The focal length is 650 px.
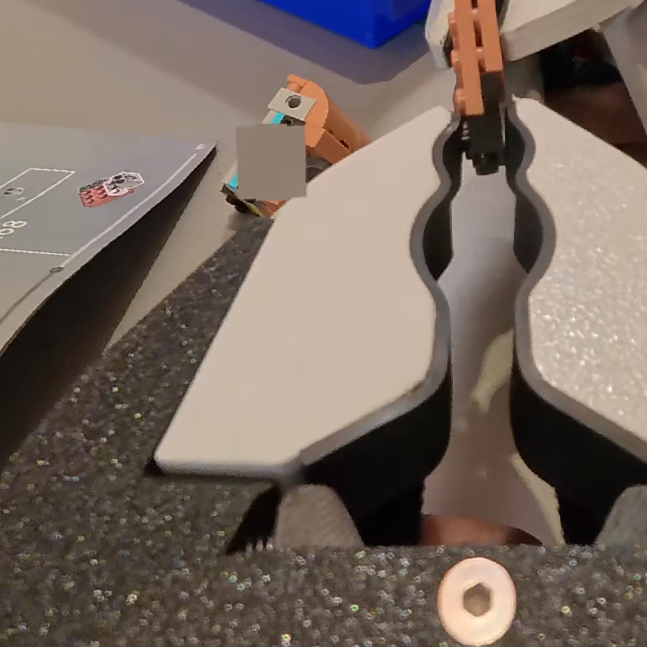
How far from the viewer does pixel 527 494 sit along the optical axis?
0.195m

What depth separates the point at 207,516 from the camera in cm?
7.0

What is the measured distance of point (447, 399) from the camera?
7.9cm

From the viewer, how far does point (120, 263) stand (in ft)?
0.863
